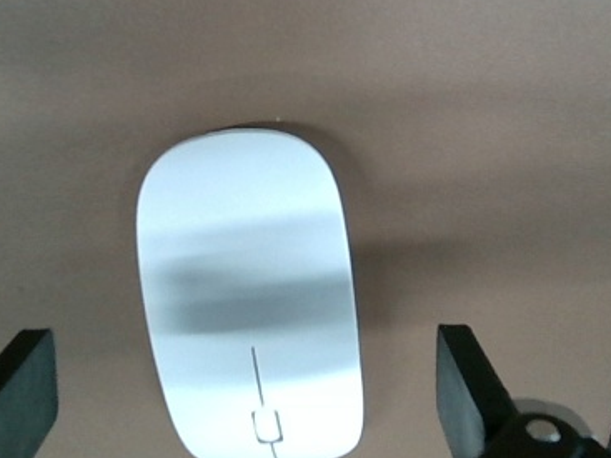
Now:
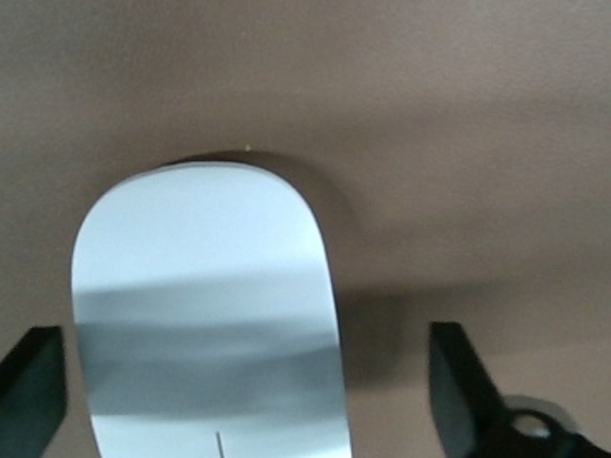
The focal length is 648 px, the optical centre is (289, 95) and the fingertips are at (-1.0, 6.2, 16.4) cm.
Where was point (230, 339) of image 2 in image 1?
[262, 273]
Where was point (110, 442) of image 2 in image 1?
[166, 356]
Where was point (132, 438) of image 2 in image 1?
[184, 353]
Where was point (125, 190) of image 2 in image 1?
[178, 152]
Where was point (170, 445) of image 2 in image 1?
[214, 359]
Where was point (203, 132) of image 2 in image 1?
[242, 105]
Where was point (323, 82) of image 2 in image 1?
[339, 65]
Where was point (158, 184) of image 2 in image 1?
[205, 146]
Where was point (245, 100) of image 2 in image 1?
[276, 79]
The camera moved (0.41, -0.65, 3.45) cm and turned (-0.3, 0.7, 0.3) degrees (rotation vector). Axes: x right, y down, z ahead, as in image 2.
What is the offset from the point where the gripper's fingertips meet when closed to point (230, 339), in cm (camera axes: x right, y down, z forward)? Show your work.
Same point in image 1: (262, 273)
Lens distortion: small
Without the rotation = (262, 273) rotated by (0.3, -0.7, -0.3) degrees = (255, 270)
Shift in y = 270 - 339 = -69 px
Pixels from centre = 270 - 95 = 175 px
Depth = (focal length × move down - pixels from centre × move ahead) / shift = (648 × (-0.65) - 175 × 3.45) / (-69) = (-421.2 - 603.75) / (-69) = -1024.95 / (-69) = 14.9 cm
Right of the camera = (x - centre x) × depth / focal length = (230 - 289) × 14.9 / 648 = -1.4 cm
Down from the camera = (y - centre y) × depth / focal length = (339 - 95) × 14.9 / 648 = 5.6 cm
Offset = (right, down, depth) - fingertips = (-1.4, 5.6, 14.9) - (-1.0, 6.2, 16.4) = (-0.4, -0.6, -1.5) cm
Between the fingers? yes
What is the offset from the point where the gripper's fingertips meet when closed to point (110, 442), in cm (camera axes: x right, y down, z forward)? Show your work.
Same point in image 1: (166, 356)
Lens distortion: small
Without the rotation = (166, 356) rotated by (0.3, -0.7, -0.3) degrees = (159, 353)
Shift in y = 353 - 442 = -89 px
Pixels from centre = 353 - 95 = 258 px
Depth = (focal length × move down - pixels from centre × move ahead) / shift = (648 × (-0.65) - 258 × 3.45) / (-89) = (-421.2 - 890.1) / (-89) = -1311.3 / (-89) = 14.7 cm
Right of the camera = (x - centre x) × depth / focal length = (110 - 289) × 14.7 / 648 = -4.1 cm
Down from the camera = (y - centre y) × depth / focal length = (442 - 95) × 14.7 / 648 = 7.9 cm
Offset = (right, down, depth) - fingertips = (-4.1, 7.9, 14.7) - (-1.0, 6.2, 16.4) = (-3.1, 1.7, -1.7) cm
Between the fingers? maybe
